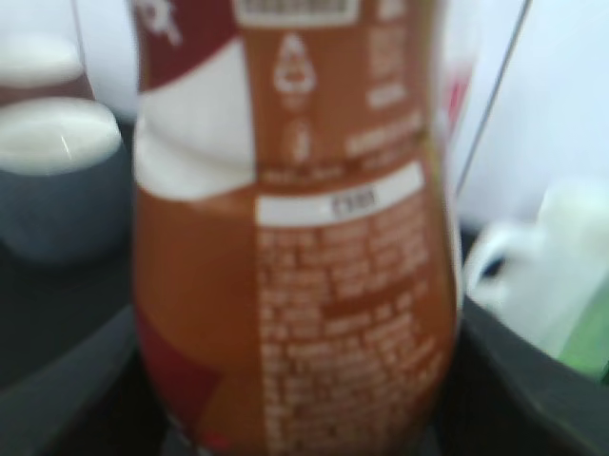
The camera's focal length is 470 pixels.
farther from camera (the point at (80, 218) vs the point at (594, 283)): The point at (80, 218)
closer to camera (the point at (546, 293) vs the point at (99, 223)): The point at (546, 293)
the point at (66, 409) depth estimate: 0.063 m
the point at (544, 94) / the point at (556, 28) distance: 0.051 m
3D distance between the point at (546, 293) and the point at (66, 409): 0.259 m
